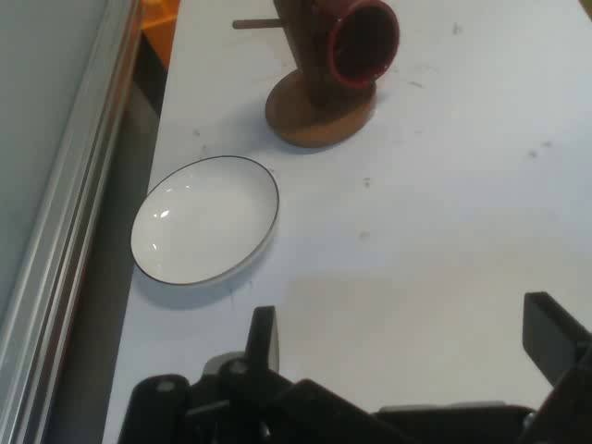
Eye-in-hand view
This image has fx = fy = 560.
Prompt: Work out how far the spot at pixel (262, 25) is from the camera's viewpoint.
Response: Around 0.608 m

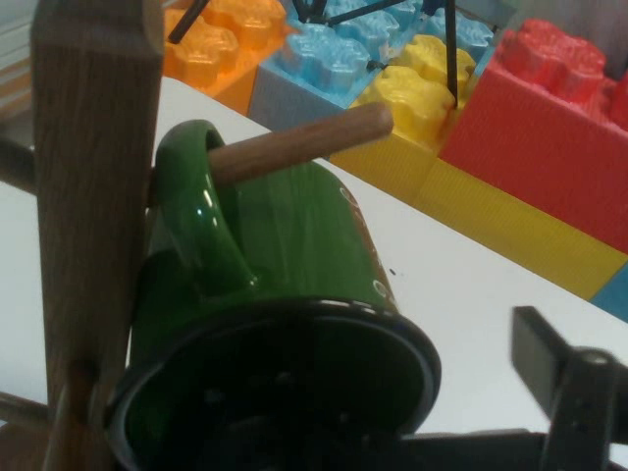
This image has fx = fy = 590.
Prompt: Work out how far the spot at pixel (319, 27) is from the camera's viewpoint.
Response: Around 0.949 m

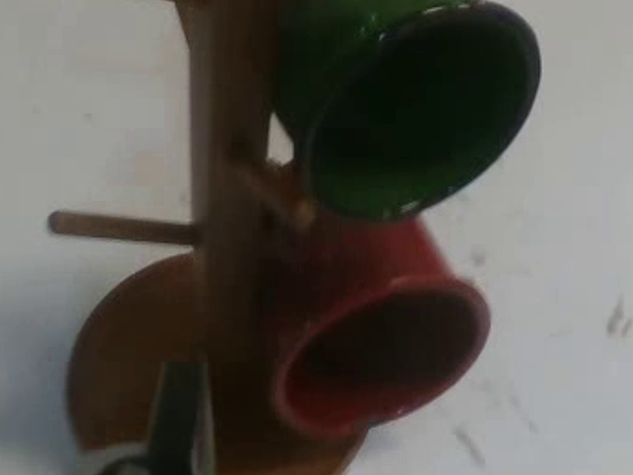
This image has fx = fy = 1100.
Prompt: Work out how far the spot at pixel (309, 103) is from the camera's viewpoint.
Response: Around 0.352 m

